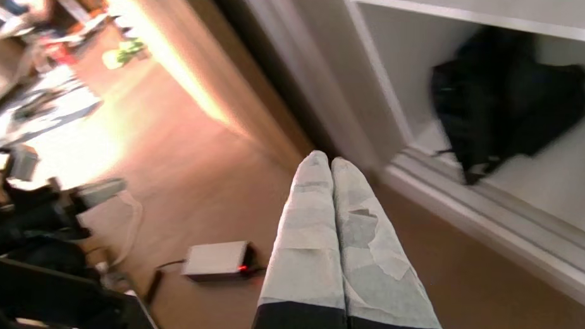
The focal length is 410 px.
Work out how far point (98, 116) is from the camera's viewpoint. Tell me briefly.

Roughly 2.32 metres.

Which one is less deep in the scene, point (351, 133) or point (21, 5)? Tell me briefly.

Pretty sure it's point (351, 133).

So is point (19, 83) further from the camera than 2 metres, would you say? (yes/no)

Yes

Can you tell if point (341, 151) is closer to the camera than point (572, 31)? (yes/no)

No

Need depth of point (150, 115) from the camera. Tell me briefly.

Looks like 2.04 metres.

Estimate how far point (341, 151) lies from point (351, 133) in the physical scene. Tell me briefly.

About 0.14 metres.

Length of the straight line joining point (98, 116) and point (572, 31)? Tell me briefly.

Looks like 2.34 metres.

